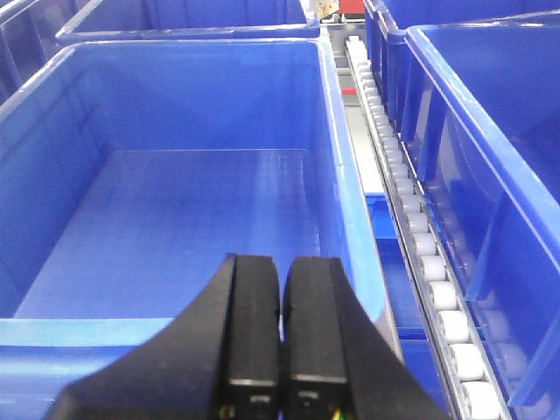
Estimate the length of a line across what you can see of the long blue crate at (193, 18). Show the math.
True size ≈ 33.2 cm
Opposite edges: (69, 22), (315, 15)
Size in pixels = sqrt((315 - 69)^2 + (22 - 15)^2) = 246 px
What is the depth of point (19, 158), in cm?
40.5
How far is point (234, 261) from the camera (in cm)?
11.6
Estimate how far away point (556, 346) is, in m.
0.269
